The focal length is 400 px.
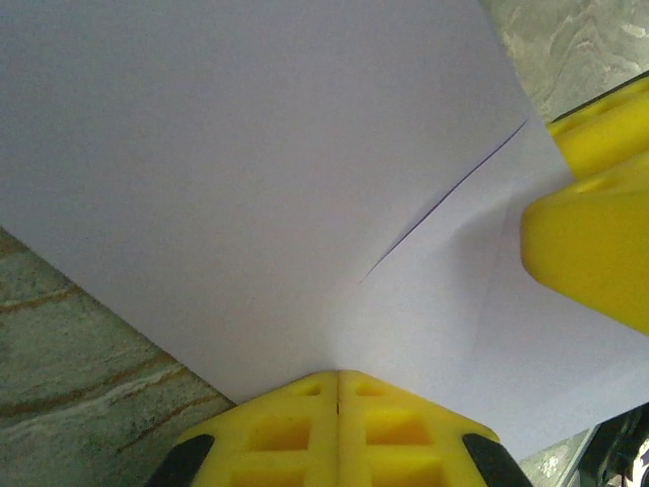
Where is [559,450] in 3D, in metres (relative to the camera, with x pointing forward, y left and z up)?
(0.213, -0.124, -0.112)

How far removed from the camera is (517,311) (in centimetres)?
12.6

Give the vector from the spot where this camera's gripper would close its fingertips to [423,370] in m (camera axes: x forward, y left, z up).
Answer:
(0.017, -0.025, 0.000)

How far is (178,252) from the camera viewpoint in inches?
2.55

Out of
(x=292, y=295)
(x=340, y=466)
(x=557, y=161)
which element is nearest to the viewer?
(x=340, y=466)

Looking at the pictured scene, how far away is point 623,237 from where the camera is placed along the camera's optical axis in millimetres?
63

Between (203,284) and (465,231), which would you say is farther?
(465,231)

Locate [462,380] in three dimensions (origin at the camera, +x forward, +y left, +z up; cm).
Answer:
(12.3, -4.1, -4.2)

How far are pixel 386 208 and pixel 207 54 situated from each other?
4.8 centimetres

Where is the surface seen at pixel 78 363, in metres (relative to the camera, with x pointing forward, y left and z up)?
(0.060, 0.038, -0.018)

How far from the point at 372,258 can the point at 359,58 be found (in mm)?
42

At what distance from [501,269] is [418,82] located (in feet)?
0.204

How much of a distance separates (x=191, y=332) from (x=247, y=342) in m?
0.012

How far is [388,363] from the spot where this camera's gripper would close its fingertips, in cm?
1.7

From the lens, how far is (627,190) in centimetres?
6.3

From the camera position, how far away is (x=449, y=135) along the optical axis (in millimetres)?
96

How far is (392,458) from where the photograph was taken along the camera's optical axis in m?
0.057

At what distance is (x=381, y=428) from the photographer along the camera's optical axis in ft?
0.233

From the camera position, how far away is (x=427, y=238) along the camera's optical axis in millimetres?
99

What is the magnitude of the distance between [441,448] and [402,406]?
0.53 inches

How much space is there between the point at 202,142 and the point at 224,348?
0.121ft

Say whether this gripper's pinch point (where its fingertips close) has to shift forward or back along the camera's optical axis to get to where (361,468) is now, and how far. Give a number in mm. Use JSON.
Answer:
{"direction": "back", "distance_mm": 38}

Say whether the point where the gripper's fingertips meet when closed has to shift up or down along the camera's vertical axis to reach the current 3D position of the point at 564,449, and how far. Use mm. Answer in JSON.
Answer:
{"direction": "down", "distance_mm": 79}

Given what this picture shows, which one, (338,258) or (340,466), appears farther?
(338,258)

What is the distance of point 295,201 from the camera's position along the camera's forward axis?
7.5 cm

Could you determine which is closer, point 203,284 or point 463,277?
point 203,284

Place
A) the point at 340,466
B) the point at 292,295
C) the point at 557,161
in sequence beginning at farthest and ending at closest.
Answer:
the point at 557,161 > the point at 292,295 > the point at 340,466
